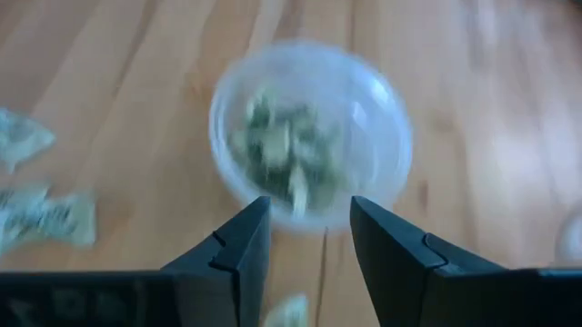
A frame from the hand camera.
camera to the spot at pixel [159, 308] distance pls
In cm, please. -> It's about 3.5 cm away.
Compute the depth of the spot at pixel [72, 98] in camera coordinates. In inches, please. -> I'd say 8.6 in.
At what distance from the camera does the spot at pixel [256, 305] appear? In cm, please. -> Estimated at 8.3 cm.
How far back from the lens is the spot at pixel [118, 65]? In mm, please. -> The camera is 237 mm from the spot at pixel [118, 65].
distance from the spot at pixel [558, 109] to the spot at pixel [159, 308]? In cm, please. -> Just about 43.8 cm.
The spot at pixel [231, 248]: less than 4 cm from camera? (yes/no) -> No.
